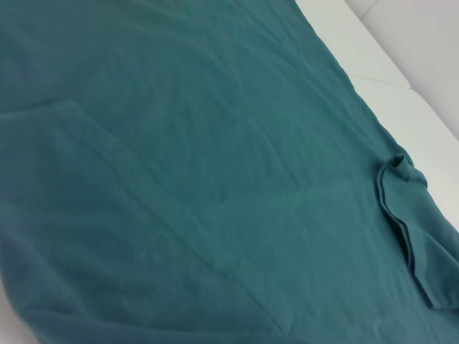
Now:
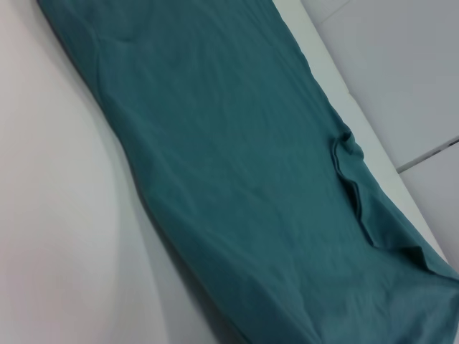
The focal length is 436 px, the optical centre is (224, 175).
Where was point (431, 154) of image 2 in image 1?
out of view
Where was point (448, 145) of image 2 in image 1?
out of view
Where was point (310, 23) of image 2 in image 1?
[353, 19]
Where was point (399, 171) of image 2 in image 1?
out of view
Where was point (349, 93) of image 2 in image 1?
[412, 87]
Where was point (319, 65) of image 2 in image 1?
[372, 71]
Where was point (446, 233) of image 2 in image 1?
out of view
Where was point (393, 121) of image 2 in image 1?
out of view
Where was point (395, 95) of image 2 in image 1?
out of view
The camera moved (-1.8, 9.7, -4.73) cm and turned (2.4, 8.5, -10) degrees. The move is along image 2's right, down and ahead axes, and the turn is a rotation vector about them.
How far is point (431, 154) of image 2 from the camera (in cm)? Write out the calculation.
Match in image 1: out of view, so can't triangulate
Estimated depth ≈ 84.7 cm
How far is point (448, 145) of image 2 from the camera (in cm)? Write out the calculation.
Match in image 1: out of view, so can't triangulate
Estimated depth ≈ 83.2 cm
